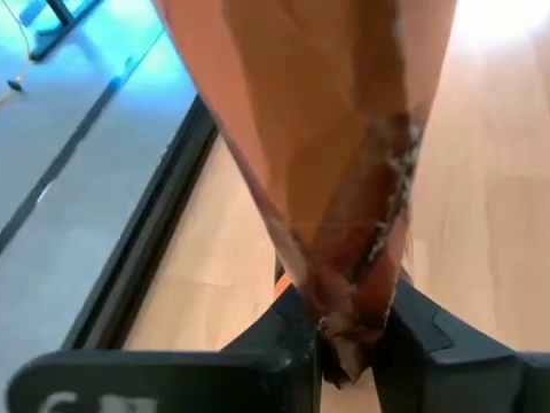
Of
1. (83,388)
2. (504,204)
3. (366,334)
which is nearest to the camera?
(83,388)

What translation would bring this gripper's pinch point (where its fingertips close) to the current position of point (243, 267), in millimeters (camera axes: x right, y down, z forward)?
(-38, 16, 114)

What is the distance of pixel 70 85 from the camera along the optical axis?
2.08 meters

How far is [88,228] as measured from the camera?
1.44 metres

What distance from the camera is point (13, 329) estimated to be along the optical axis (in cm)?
126.3

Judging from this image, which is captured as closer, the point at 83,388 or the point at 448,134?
the point at 83,388

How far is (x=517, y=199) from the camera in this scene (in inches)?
8.18

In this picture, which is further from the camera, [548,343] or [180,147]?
[180,147]

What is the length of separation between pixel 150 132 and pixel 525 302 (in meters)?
1.71

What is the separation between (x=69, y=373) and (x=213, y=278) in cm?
18.7

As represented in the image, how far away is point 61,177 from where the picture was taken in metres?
1.64

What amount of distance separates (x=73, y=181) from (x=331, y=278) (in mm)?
1763

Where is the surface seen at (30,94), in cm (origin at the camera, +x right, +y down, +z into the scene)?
(-131.0, -60.1, 210.4)

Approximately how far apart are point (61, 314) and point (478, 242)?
53.90 inches

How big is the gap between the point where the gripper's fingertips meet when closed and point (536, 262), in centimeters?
14.2

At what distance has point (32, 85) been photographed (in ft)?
7.08

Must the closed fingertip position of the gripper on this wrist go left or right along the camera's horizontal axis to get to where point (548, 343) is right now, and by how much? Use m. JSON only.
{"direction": "right", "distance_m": 0.109}

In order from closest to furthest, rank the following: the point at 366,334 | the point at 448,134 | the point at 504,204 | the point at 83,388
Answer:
1. the point at 83,388
2. the point at 366,334
3. the point at 504,204
4. the point at 448,134

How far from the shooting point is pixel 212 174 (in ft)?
0.89

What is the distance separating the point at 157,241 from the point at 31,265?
1.43 meters

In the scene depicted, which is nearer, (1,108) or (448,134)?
(448,134)

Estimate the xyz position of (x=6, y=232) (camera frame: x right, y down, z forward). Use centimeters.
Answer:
(-104.0, 10.1, 152.2)

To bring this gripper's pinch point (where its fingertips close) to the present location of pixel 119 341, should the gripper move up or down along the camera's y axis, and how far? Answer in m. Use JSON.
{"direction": "down", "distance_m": 0.053}

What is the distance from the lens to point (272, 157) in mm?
51

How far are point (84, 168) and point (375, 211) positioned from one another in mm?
1802

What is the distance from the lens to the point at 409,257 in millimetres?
202

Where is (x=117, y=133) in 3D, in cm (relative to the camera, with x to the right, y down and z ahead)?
(-70.9, -32.9, 174.4)
